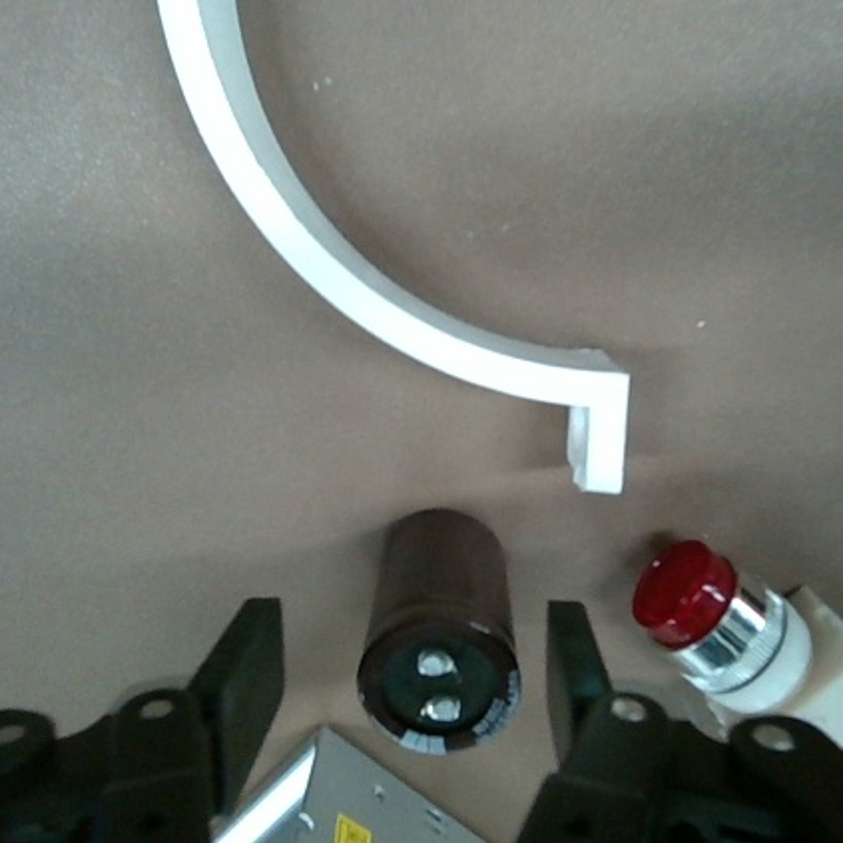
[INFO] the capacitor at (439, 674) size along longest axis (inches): 2.0
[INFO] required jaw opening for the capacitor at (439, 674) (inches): 1.0
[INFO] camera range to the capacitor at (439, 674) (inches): 5.3
